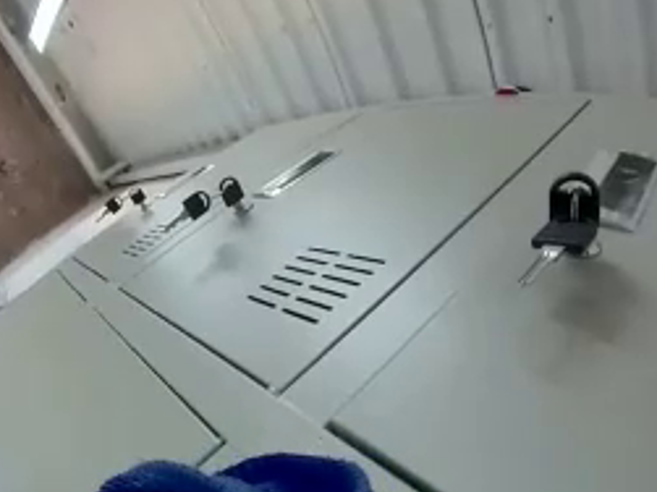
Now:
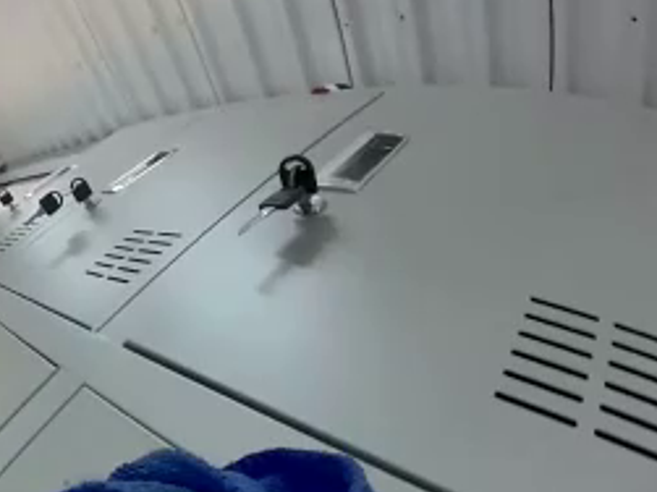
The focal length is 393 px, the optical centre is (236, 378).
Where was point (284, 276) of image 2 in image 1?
[570, 354]
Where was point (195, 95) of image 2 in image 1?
[325, 97]
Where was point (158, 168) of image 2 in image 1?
[321, 173]
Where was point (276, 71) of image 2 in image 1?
[413, 74]
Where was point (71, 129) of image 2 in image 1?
[198, 131]
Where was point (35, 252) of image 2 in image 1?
[174, 261]
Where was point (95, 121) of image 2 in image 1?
[222, 124]
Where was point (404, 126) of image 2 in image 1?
[642, 146]
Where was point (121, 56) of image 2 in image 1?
[248, 58]
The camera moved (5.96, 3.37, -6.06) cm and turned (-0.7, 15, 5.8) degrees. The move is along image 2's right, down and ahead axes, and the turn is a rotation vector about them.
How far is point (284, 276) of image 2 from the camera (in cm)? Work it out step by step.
Same point in image 1: (570, 354)
Lens distortion: too large to triangulate
Depth ≈ 20.5 cm
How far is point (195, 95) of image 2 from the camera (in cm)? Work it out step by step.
Same point in image 1: (325, 97)
Lens distortion: too large to triangulate
Depth ≈ 178.0 cm
